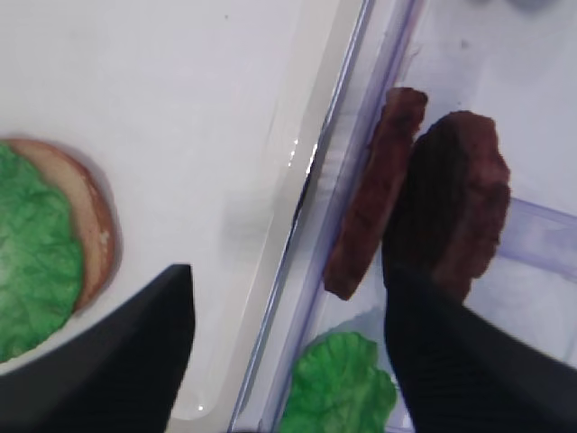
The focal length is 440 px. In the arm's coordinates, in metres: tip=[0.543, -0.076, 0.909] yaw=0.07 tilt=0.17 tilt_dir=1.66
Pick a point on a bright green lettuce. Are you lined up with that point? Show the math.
Bright green lettuce: at (41, 253)
Where the gripper would land: (289, 202)
Offset right in the image ≈ -0.124 m
Offset up in the image ≈ -0.022 m
Image right, in the arm's axes = (cos(yaw), sin(yaw)) = (cos(0.07), sin(0.07)) = (0.998, 0.070)
Image up, in the arm's axes = (-sin(yaw), cos(yaw)) = (-0.070, 0.998)
Move = offset right × image right + offset up × image up = -0.124 × (0.998, 0.070) + (-0.022) × (-0.070, 0.998) = (-0.122, -0.031) m
Target = tip + move = (0.543, -0.076) + (-0.122, -0.031) = (0.421, -0.107) m
Length of the move = √((-0.122)² + (-0.031)²) = 0.126 m
Lined up (within 0.02 m)? 0.126 ≥ 0.02, so no
